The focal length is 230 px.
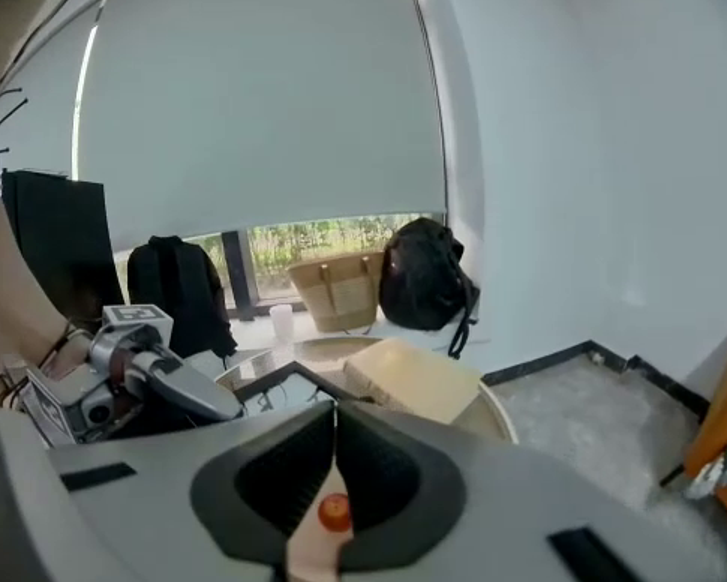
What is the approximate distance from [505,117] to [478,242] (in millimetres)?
464

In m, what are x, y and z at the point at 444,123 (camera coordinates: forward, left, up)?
(0.788, -0.347, 0.680)

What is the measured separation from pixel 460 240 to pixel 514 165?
1.128 feet

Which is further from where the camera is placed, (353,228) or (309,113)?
(353,228)

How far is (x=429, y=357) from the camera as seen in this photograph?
1.432ft

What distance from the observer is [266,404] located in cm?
19.4

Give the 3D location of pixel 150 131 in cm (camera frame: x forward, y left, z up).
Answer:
(56.6, 85.0, 65.9)

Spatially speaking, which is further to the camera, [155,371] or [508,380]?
[508,380]

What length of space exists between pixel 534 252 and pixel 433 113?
26.95 inches

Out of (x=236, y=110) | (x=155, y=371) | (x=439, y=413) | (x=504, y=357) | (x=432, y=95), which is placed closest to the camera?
(x=155, y=371)

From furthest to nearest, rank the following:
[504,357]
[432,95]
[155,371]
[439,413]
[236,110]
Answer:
[504,357] → [432,95] → [236,110] → [439,413] → [155,371]

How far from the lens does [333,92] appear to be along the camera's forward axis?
682mm

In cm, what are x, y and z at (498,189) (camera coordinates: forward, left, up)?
(68.9, -46.8, 34.1)

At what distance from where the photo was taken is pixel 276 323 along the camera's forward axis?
780mm

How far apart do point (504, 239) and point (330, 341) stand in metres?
0.692

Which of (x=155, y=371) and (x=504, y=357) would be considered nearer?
(x=155, y=371)

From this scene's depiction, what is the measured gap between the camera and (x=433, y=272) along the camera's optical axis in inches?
23.90

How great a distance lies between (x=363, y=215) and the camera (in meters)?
0.839

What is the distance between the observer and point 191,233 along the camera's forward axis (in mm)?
727

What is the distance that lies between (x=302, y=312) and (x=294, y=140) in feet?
2.277

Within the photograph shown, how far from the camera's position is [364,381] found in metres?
0.401

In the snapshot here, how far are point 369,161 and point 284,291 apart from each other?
26.45 inches

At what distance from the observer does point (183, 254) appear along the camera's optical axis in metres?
0.572
